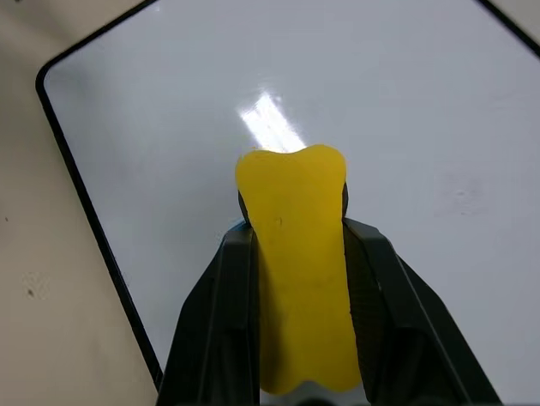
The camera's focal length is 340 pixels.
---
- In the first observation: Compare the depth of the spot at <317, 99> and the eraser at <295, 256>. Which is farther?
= spot at <317, 99>
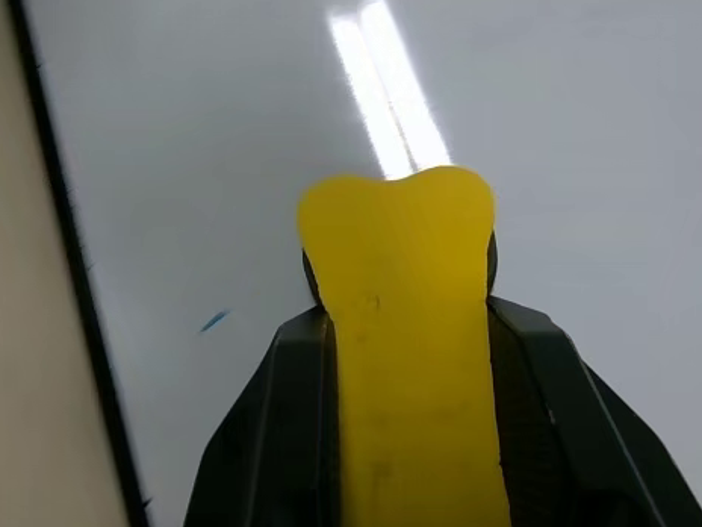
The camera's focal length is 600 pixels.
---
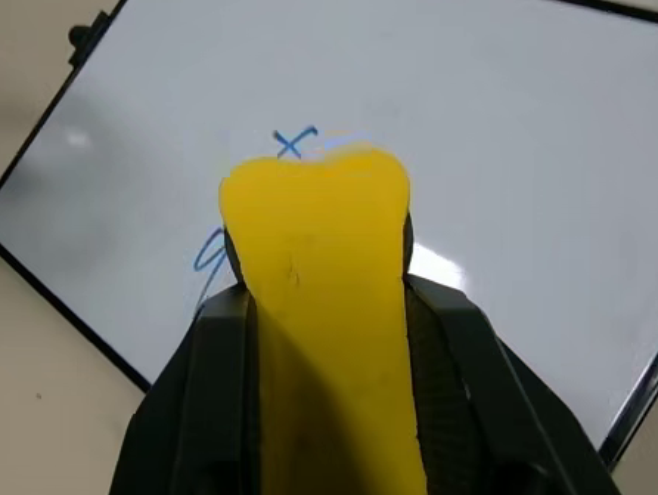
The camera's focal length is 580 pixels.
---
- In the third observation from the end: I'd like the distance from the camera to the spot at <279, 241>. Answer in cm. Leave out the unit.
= 9.1
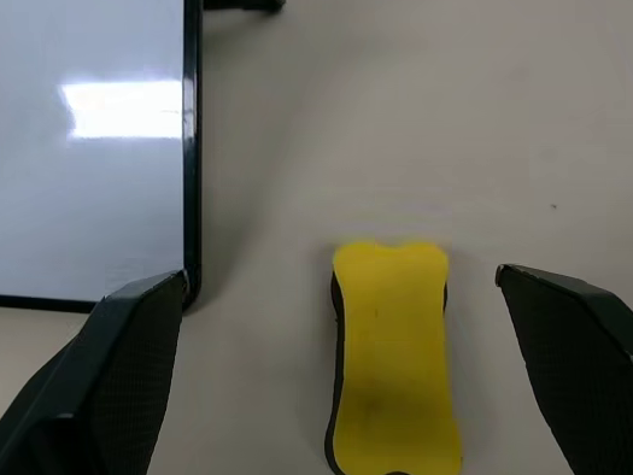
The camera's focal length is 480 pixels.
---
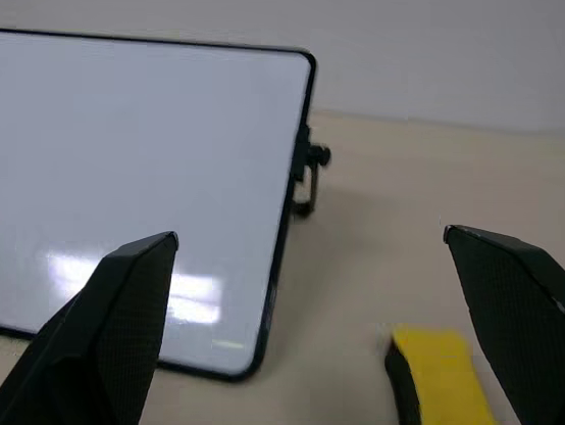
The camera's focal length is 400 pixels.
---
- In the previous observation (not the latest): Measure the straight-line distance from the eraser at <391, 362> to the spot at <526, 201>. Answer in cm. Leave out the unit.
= 7.5
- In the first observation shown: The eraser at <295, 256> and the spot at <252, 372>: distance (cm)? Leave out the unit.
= 3.2
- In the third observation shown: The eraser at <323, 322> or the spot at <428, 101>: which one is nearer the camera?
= eraser at <323, 322>
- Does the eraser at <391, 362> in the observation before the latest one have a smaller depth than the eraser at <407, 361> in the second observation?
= no
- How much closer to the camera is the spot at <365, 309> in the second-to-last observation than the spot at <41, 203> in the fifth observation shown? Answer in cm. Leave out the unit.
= 10.2
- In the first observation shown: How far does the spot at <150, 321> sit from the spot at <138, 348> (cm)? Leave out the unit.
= 1.1
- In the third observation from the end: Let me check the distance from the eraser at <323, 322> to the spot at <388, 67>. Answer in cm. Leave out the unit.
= 15.6
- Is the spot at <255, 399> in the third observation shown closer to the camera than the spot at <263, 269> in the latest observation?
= yes
